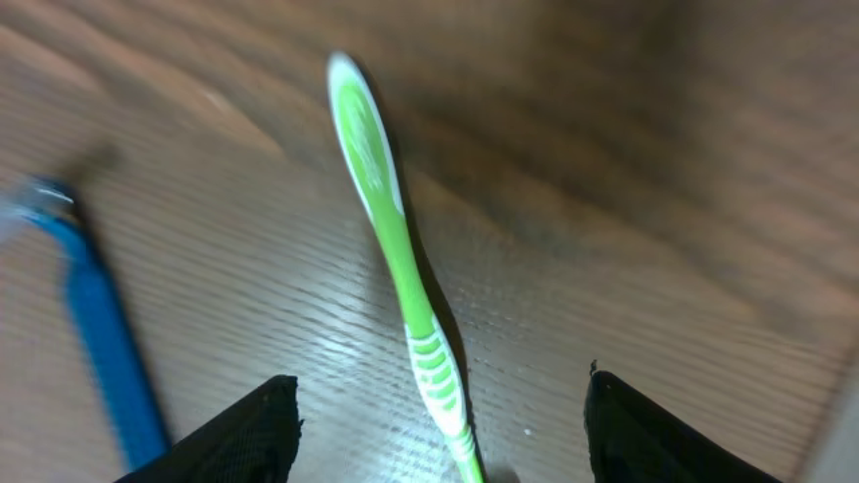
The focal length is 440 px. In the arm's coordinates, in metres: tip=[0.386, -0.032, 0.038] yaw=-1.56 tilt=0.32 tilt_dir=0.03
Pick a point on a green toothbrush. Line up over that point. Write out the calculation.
Green toothbrush: at (365, 146)
Spot straight below the gripper: (429, 325)
Offset right in the image ≈ -0.020 m
Offset up in the image ≈ 0.057 m
Image right, in the arm's axes = (cos(yaw), sin(yaw)) = (cos(-1.56), sin(-1.56)) = (0.011, -1.000)
Image up, in the arm's axes = (-sin(yaw), cos(yaw)) = (1.000, 0.011)
Move = offset right * image right + offset up * image up = -0.020 * (0.011, -1.000) + 0.057 * (1.000, 0.011) = (0.057, 0.021) m
New position = tip + move = (0.386, -0.032) + (0.057, 0.021) = (0.443, -0.011) m
Length of the move = sqrt(0.057^2 + 0.021^2) = 0.061 m
Already lined up (within 0.02 m)? 0.061 >= 0.02, so no
